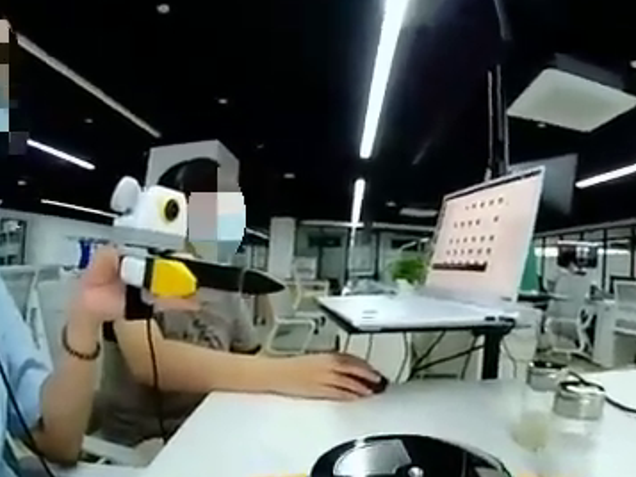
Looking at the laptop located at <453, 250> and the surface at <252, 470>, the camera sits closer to the surface at <252, 470>.
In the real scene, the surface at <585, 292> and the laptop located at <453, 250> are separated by 233.5 centimetres, point to point.
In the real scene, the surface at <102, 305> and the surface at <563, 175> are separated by 193.7 centimetres, point to point.
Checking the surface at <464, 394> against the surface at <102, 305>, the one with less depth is the surface at <102, 305>.
